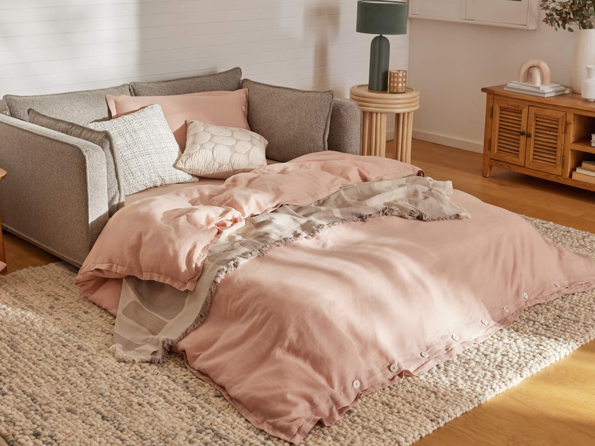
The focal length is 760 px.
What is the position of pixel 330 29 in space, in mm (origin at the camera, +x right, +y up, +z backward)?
(231, 1377, -5410)

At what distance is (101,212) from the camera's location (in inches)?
129

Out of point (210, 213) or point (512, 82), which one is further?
point (512, 82)

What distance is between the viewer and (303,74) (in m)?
5.36

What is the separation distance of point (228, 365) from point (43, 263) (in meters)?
1.51

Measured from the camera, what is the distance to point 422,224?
10.3 feet

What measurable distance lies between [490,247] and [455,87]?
117 inches

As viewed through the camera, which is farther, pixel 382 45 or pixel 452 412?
pixel 382 45

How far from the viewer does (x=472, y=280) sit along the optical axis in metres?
2.99

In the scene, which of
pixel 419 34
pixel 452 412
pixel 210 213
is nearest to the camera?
pixel 452 412

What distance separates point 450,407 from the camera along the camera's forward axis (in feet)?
8.16

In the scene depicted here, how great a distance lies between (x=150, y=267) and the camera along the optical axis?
2886 mm

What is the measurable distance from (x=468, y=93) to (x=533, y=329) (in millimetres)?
3092

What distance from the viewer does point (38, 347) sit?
2.81 m

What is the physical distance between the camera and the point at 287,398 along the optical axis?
7.71 ft

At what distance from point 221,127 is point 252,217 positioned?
3.26ft

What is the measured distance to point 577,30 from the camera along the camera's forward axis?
188 inches

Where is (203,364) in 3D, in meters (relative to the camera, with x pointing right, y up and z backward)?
(-0.32, -0.49, -2.62)

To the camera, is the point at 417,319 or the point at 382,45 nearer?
the point at 417,319

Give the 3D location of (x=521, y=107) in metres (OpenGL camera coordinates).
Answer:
(1.39, 0.72, -4.79)

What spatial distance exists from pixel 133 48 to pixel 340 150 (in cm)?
137

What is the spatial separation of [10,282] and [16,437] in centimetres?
122

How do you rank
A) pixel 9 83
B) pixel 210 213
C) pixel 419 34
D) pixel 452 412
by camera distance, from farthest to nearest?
pixel 419 34, pixel 9 83, pixel 210 213, pixel 452 412
